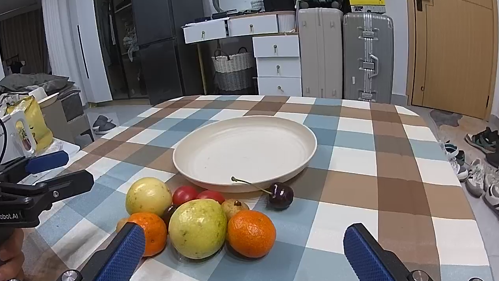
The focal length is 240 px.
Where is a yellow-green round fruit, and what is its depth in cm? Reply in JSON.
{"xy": [197, 230], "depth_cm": 18.2}
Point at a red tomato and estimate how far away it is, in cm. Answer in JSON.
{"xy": [184, 194], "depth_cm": 24.3}
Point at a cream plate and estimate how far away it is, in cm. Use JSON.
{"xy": [260, 150], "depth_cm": 35.5}
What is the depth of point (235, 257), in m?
0.204
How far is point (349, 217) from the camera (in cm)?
22.8
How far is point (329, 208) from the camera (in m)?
0.244
